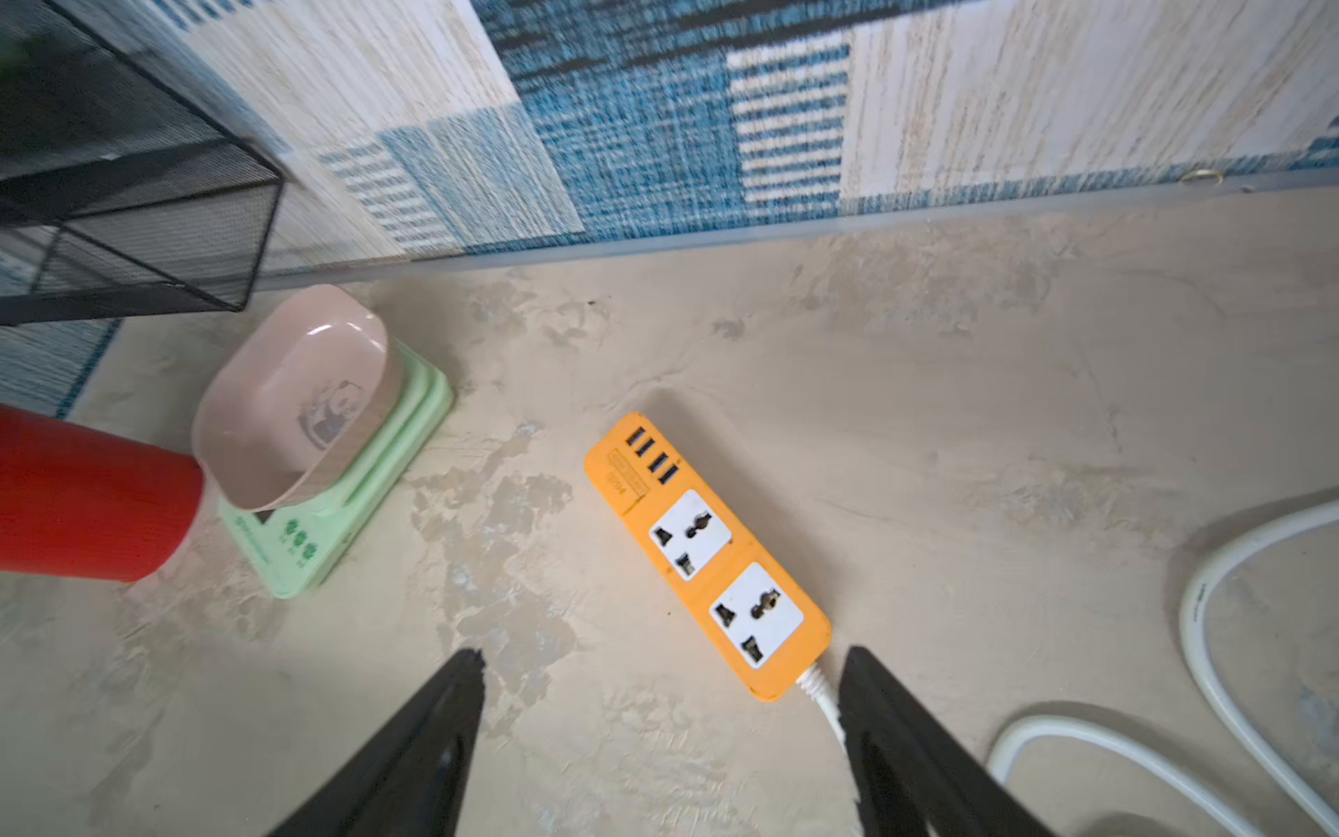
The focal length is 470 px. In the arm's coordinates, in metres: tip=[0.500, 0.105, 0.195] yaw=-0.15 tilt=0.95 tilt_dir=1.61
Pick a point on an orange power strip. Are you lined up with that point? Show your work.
Orange power strip: pixel (764, 623)
Where the gripper would land if lowered straight down: (746, 675)
Error right in the image: about 0.010 m
Error up in the image: about 0.021 m
Image right, in the arm's axes = (cos(yaw), sin(yaw)) = (cos(-0.15), sin(-0.15)) = (0.989, -0.149)
Image up, in the arm's axes = (-sin(yaw), cos(yaw)) = (0.149, 0.989)
Move = error right * image right + error up * image up = 0.010 * (0.989, -0.149) + 0.021 * (0.149, 0.989) = (0.013, 0.019) m
New position = tip + move = (0.500, 0.105) + (0.013, 0.019) = (0.513, 0.124) m
Length of the move = sqrt(0.013^2 + 0.019^2) = 0.023 m
Lined up (within 0.02 m)? 0.023 >= 0.02, so no
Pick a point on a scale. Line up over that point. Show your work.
Scale: pixel (295, 542)
Where the gripper would land if lowered straight down: (746, 675)
Error right in the image: about -0.322 m
Error up in the image: about 0.077 m
Image right, in the arm's axes = (cos(yaw), sin(yaw)) = (cos(-0.15), sin(-0.15)) = (0.989, -0.149)
Image up, in the arm's axes = (-sin(yaw), cos(yaw)) = (0.149, 0.989)
Move = error right * image right + error up * image up = -0.322 * (0.989, -0.149) + 0.077 * (0.149, 0.989) = (-0.307, 0.124) m
New position = tip + move = (0.500, 0.105) + (-0.307, 0.124) = (0.193, 0.229) m
Length of the move = sqrt((-0.307)^2 + 0.124^2) = 0.331 m
Lined up before moving (within 0.02 m)? 0.331 >= 0.02, so no
